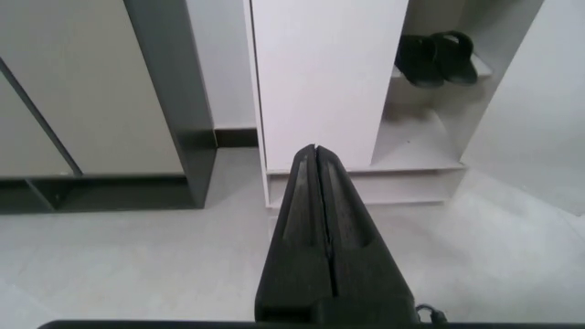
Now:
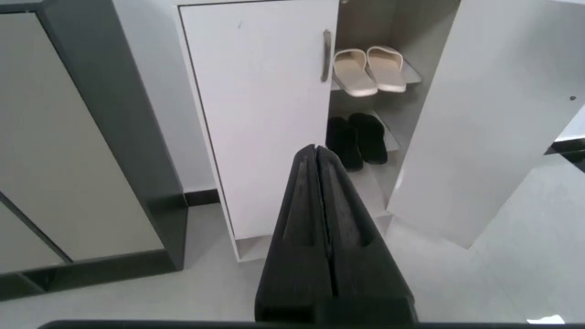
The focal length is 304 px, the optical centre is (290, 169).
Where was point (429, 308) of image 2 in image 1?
[509, 292]
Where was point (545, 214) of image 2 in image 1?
out of view
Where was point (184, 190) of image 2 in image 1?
[214, 126]
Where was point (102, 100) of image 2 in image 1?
out of view
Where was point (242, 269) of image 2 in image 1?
[270, 215]
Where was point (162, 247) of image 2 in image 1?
[182, 169]
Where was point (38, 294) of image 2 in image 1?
[46, 213]
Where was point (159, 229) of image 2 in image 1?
[180, 143]
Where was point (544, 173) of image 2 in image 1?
out of view
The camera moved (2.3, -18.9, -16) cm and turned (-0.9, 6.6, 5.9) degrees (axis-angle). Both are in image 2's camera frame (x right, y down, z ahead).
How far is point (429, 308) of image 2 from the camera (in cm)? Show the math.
Match in image 1: (509, 292)
Lens distortion: small
Corrected for the turn = (509, 292) rotated by (0.9, -6.6, -5.9) degrees = (469, 258)
Parallax in y = 258 - 308 = -50 px
Pixels from centre = 258 - 169 = 89 px
Depth = (focal length × move down - pixels from centre × move ahead) / parallax = (304 × (-18.9) - 89 × (-16)) / (-50) = (-5745.6 - (-1424)) / (-50) = -4321.6 / (-50) = 86.4 cm
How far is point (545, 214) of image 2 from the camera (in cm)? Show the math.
Match in image 1: out of view, so can't triangulate
Depth ≈ 108.8 cm
